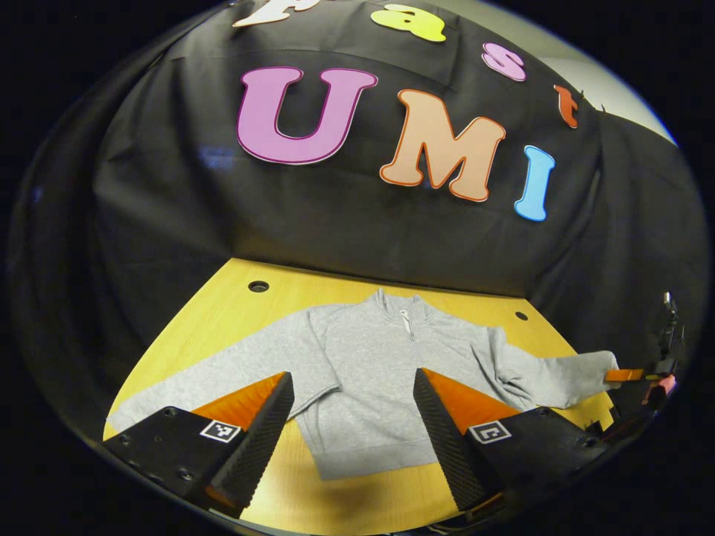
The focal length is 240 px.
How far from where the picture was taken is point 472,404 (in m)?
0.09

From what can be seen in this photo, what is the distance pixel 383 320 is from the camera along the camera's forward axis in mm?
521

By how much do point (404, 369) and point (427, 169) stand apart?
49.7cm

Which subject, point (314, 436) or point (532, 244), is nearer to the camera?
point (314, 436)

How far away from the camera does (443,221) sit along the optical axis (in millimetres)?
581

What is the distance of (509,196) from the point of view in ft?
1.77

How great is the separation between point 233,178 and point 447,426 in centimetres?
64.8

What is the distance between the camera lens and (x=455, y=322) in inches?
21.20

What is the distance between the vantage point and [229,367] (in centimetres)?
32.0

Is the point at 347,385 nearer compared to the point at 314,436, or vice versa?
the point at 314,436

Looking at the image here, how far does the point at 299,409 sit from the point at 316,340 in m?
0.16

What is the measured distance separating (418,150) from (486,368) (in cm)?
56.0

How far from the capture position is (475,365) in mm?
414

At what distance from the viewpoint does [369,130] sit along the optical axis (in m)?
0.45

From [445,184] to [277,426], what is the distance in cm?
60.1

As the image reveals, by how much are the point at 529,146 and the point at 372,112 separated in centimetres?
44.7

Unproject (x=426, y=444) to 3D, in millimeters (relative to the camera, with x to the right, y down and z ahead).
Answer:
(97, 278, 234)

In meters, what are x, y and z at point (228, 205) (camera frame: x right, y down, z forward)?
(-0.341, -0.189, 0.548)

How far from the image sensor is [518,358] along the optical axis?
1.383 feet

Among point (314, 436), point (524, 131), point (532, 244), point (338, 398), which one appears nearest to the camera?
point (314, 436)

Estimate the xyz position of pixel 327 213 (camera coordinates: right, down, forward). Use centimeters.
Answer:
(-7.4, -15.3, 57.0)

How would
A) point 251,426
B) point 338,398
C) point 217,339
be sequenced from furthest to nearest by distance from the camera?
point 217,339, point 338,398, point 251,426

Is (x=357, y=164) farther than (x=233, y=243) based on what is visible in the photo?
No
